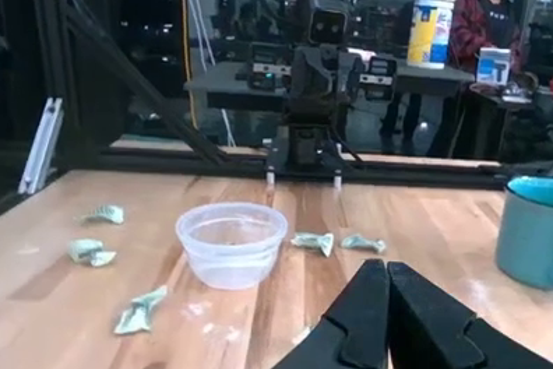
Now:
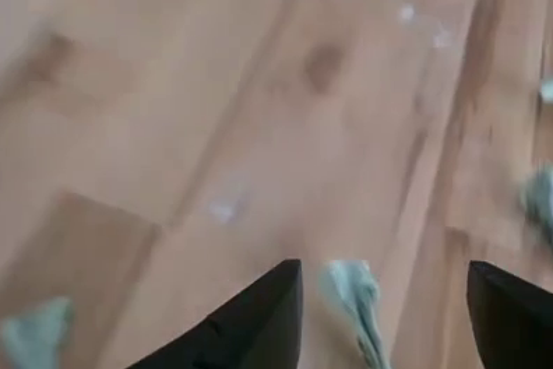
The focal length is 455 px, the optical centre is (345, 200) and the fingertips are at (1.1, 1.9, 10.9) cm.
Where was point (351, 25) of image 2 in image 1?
[170, 345]
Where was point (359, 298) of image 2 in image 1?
out of view
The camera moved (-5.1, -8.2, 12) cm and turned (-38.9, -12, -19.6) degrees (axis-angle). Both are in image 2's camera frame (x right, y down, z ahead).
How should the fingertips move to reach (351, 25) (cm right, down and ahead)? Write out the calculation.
Same point in image 1: (170, 345)
Lens distortion: small
Without the rotation = (170, 345) rotated by (38.9, 12, 19.6) degrees = (284, -24)
Disparity in x = 284 - 351 = -67 px
Pixels from centre = 284 - 345 = -61 px
Depth = (focal length * move right - pixels from centre * move ahead) / disparity = (455 * (-5.1) - (-61) * 12) / (-67) = (-2320.5 - (-732)) / (-67) = -1588.5 / (-67) = 23.7 cm
Right of the camera = (x - centre x) * depth / focal length = (351 - 345) * 23.7 / 455 = 0.3 cm
Down from the camera = (y - centre y) * depth / focal length = (25 - 200) * 23.7 / 455 = -9.1 cm
From the fingertips = (right, down, depth) - fingertips = (0.3, -9.1, 23.7) - (1.1, 1.9, 10.9) = (-0.8, -11.0, 12.8) cm
Between the fingers? no
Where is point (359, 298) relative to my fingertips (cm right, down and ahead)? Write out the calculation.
Same point in image 1: out of view, so can't triangulate
Estimated depth ~ 15.2 cm
Right of the camera = (x - centre x) * depth / focal length = (359 - 345) * 15.2 / 455 = 0.5 cm
Down from the camera = (y - centre y) * depth / focal length = (298 - 200) * 15.2 / 455 = 3.3 cm
From the fingertips = (right, down, depth) - fingertips = (0.5, 3.3, 15.2) - (1.1, 1.9, 10.9) = (-0.6, 1.4, 4.3) cm
Between the fingers? no
